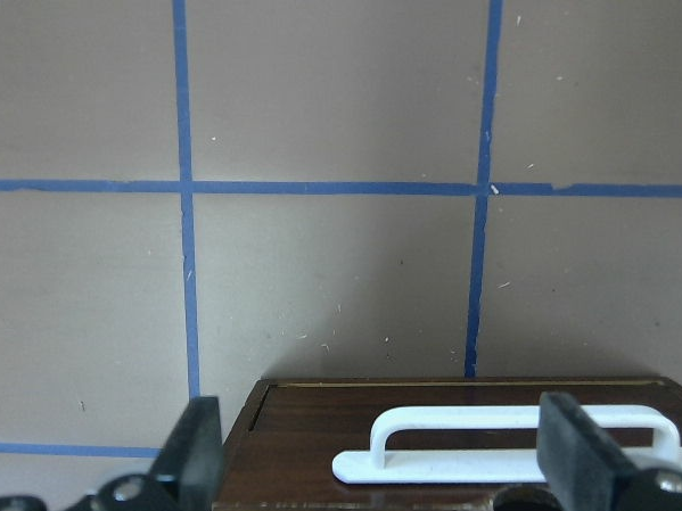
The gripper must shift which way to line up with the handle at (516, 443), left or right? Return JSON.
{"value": "right"}
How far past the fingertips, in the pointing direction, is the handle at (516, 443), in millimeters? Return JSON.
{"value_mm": 159}
